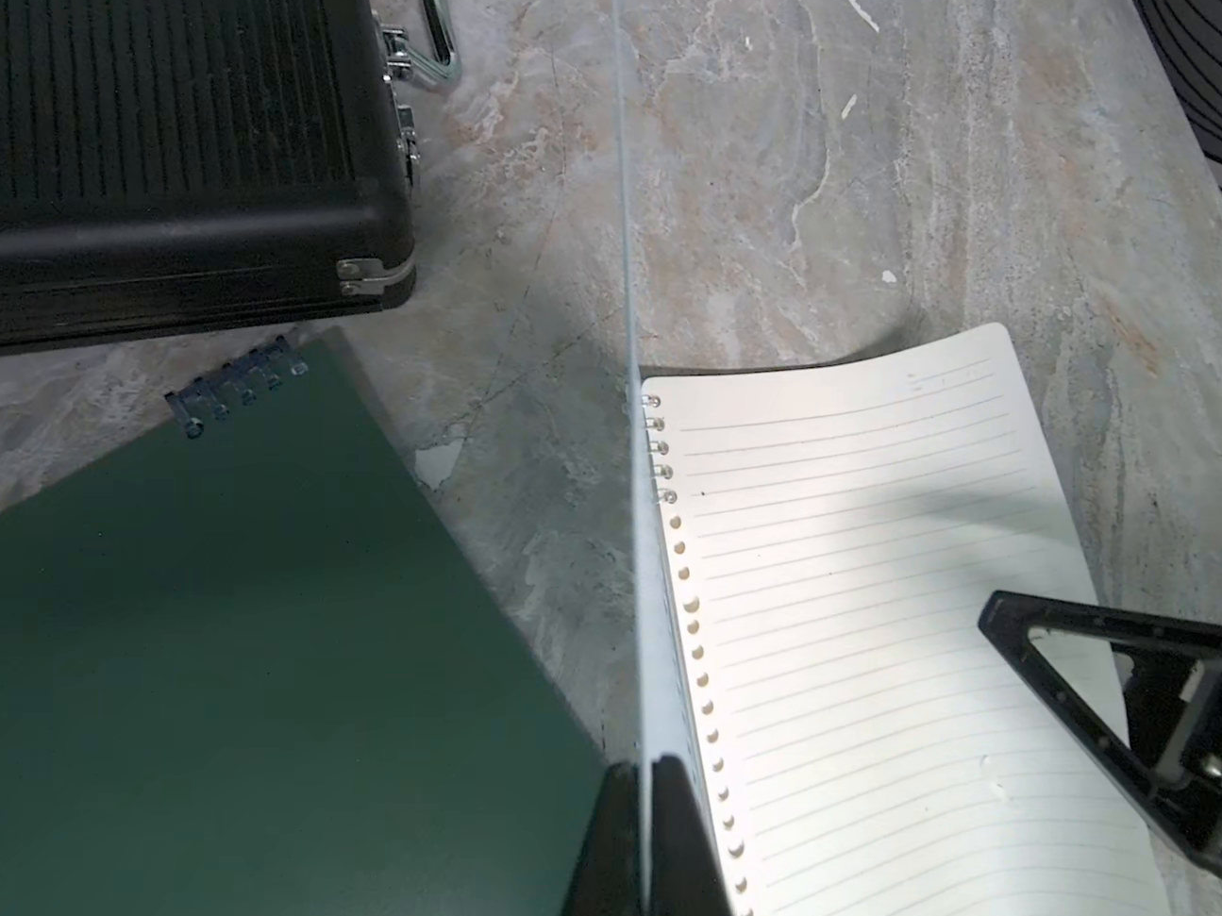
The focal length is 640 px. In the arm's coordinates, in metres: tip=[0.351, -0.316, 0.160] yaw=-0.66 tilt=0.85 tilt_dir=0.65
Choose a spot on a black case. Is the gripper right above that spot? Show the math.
Black case: pixel (75, 128)
Spot straight below the gripper: (532, 708)
Offset right in the picture ≈ -0.148 m
Offset up in the picture ≈ 0.153 m
Picture right, in the arm's axes = (cos(yaw), sin(yaw)) = (cos(-0.66), sin(-0.66)) = (0.790, -0.613)
Picture up, in the arm's axes = (-sin(yaw), cos(yaw)) = (0.613, 0.790)
Move = offset right · picture right + offset up · picture up = -0.148 · (0.790, -0.613) + 0.153 · (0.613, 0.790) = (-0.023, 0.212) m
New position = tip + move = (0.351, -0.316) + (-0.023, 0.212) = (0.328, -0.104) m
Length of the move = √((-0.023)² + 0.212²) = 0.213 m
Lined up (within 0.02 m)? 0.213 ≥ 0.02, so no
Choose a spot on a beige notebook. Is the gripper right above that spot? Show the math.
Beige notebook: pixel (924, 831)
Spot straight below the gripper: (532, 708)
Offset right in the picture ≈ 0.160 m
Offset up in the picture ≈ -0.046 m
Picture right, in the arm's axes = (cos(yaw), sin(yaw)) = (cos(-0.66), sin(-0.66)) = (0.790, -0.613)
Picture up, in the arm's axes = (-sin(yaw), cos(yaw)) = (0.613, 0.790)
Move = offset right · picture right + offset up · picture up = 0.160 · (0.790, -0.613) + (-0.046) · (0.613, 0.790) = (0.098, -0.134) m
New position = tip + move = (0.351, -0.316) + (0.098, -0.134) = (0.449, -0.450) m
Length of the move = √(0.098² + (-0.134)²) = 0.166 m
Lined up (within 0.02 m)? 0.166 ≥ 0.02, so no
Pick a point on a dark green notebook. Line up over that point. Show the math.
Dark green notebook: pixel (200, 733)
Spot straight below the gripper: (532, 708)
Offset right in the picture ≈ -0.102 m
Offset up in the picture ≈ -0.004 m
Picture right, in the arm's axes = (cos(yaw), sin(yaw)) = (cos(-0.66), sin(-0.66)) = (0.790, -0.613)
Picture up, in the arm's axes = (-sin(yaw), cos(yaw)) = (0.613, 0.790)
Move = offset right · picture right + offset up · picture up = -0.102 · (0.790, -0.613) + (-0.004) · (0.613, 0.790) = (-0.083, 0.059) m
New position = tip + move = (0.351, -0.316) + (-0.083, 0.059) = (0.268, -0.257) m
Length of the move = √((-0.083)² + 0.059²) = 0.102 m
Lined up to begin with (within 0.02 m)? 0.102 ≥ 0.02, so no
